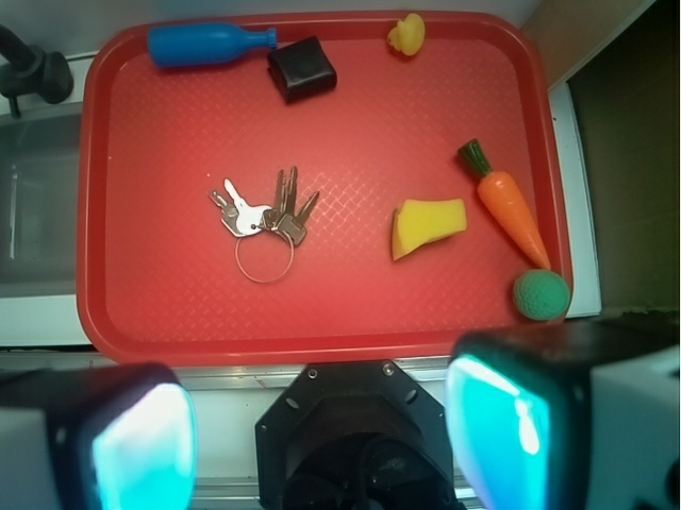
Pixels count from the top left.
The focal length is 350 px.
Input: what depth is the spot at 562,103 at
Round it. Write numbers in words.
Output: Thirty-one centimetres
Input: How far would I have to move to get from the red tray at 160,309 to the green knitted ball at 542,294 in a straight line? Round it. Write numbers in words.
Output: Thirty centimetres
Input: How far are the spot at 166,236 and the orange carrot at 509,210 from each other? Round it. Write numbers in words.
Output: Twenty-eight centimetres
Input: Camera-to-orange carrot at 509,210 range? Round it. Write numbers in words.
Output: Twenty-eight centimetres
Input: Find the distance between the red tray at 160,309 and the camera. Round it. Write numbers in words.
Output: Twenty-nine centimetres
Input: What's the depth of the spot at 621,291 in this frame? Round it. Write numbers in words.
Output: Twenty-eight centimetres
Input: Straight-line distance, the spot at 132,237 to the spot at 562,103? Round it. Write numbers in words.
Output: Forty-one centimetres
